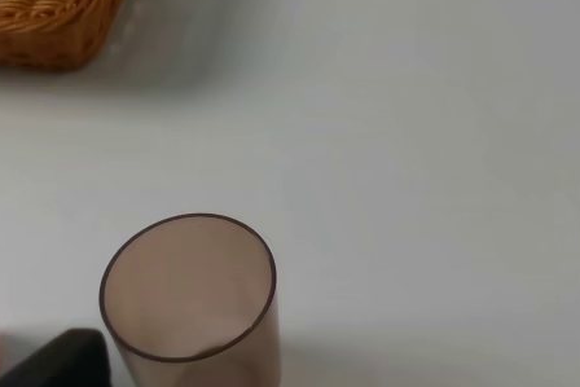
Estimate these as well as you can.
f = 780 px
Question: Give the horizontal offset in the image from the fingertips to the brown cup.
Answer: Should be 9.6 cm left.

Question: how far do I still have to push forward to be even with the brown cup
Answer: Roughly 21.8 cm ahead of the tips.

